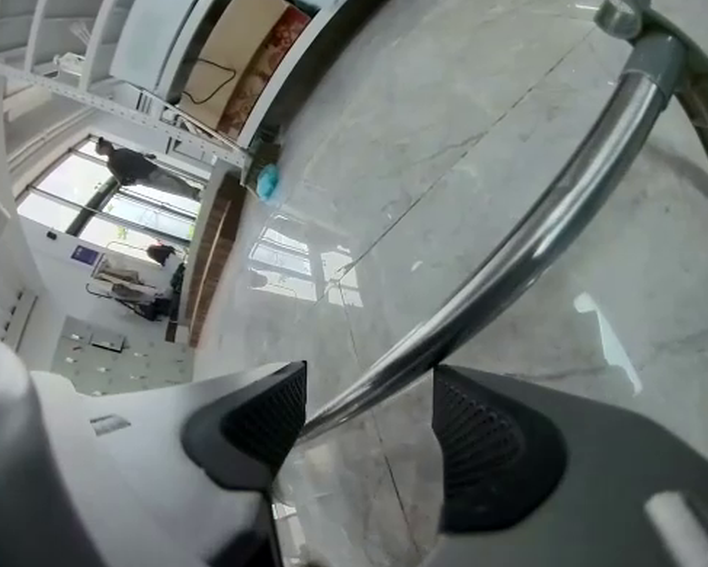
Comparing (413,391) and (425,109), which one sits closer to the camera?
(413,391)

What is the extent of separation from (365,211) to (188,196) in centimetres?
582.3

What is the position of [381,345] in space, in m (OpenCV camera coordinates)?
(0.023, 0.054, 0.189)

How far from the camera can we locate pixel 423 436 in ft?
0.44

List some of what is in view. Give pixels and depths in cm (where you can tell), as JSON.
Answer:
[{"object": "glossy stone floor", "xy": [493, 70], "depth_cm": 13.2}, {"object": "grey grip", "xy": [707, 111]}]

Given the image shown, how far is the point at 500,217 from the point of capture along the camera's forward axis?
123 millimetres

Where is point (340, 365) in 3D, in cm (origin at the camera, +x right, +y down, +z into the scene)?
(-1.4, 8.6, 22.8)

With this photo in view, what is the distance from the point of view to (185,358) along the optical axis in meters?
2.56

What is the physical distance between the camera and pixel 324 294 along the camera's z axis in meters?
0.28

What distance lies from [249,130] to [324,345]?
995 millimetres

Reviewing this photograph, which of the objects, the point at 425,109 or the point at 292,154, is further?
the point at 292,154

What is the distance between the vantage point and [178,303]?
2.85 m

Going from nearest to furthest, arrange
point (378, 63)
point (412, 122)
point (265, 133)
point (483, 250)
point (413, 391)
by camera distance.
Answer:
1. point (483, 250)
2. point (413, 391)
3. point (412, 122)
4. point (378, 63)
5. point (265, 133)

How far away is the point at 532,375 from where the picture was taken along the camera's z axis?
0.300 ft

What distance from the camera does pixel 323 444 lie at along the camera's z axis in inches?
8.77

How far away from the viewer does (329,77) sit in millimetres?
630

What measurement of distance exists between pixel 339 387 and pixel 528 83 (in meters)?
0.34

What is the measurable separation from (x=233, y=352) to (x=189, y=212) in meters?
5.10
